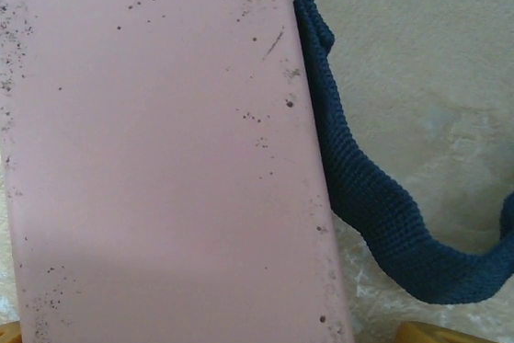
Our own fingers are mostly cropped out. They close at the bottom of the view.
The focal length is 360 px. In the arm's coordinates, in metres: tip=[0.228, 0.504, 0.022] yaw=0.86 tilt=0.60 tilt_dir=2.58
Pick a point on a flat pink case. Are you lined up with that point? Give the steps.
Flat pink case: at (169, 219)
Where the gripper would land if it went straight down: (220, 338)
Offset right in the image ≈ -0.007 m
Offset up in the image ≈ 0.028 m
Image right, in the arm's axes = (cos(yaw), sin(yaw)) = (cos(0.86), sin(0.86)) = (0.652, 0.758)
Image up, in the arm's axes = (-sin(yaw), cos(yaw)) = (-0.758, 0.652)
Move = offset right · image right + offset up · image up = -0.007 · (0.652, 0.758) + 0.028 · (-0.758, 0.652) = (-0.026, 0.013) m
Target = tip + move = (0.228, 0.504) + (-0.026, 0.013) = (0.202, 0.517) m
Distance to move = √((-0.026)² + 0.013²) = 0.029 m
Lined up (within 0.02 m)? 0.029 ≥ 0.02, so no
